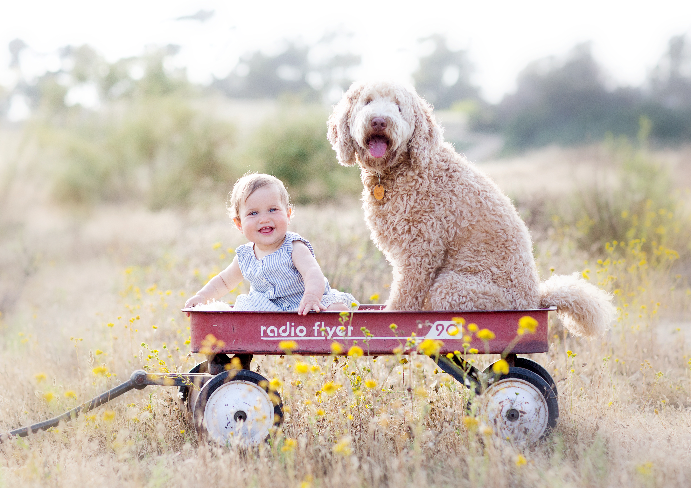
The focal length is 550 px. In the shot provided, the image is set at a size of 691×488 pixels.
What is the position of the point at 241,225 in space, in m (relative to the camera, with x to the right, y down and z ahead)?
(-0.56, -0.10, 2.95)

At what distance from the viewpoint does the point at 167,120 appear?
13.3 metres

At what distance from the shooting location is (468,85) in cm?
5091

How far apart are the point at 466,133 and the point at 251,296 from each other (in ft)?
122

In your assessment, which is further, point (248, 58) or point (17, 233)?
point (248, 58)

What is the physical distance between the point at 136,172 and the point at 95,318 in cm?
892

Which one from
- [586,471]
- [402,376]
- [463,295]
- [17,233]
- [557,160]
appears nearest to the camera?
[586,471]

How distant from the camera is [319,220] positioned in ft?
23.8

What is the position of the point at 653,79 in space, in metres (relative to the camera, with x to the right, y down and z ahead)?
(17.61, -9.38, 31.41)

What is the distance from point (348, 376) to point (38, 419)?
183cm

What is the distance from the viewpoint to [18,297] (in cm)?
568

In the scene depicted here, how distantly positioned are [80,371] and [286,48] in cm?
4839

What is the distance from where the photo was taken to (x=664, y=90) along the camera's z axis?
3102 cm

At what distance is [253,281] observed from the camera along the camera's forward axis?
9.74ft

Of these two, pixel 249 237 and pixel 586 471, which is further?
pixel 249 237

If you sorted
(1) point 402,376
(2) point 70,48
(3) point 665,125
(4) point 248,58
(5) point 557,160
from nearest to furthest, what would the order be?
1. (1) point 402,376
2. (5) point 557,160
3. (3) point 665,125
4. (2) point 70,48
5. (4) point 248,58

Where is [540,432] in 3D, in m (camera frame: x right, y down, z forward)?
(0.91, 0.88, 2.57)

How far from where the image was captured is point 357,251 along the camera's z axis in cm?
557

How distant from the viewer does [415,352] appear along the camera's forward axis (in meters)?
2.37

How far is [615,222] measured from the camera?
6.23m

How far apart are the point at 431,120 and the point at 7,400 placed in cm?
291

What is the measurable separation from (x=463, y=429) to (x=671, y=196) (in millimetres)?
5686

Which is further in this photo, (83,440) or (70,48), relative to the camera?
(70,48)
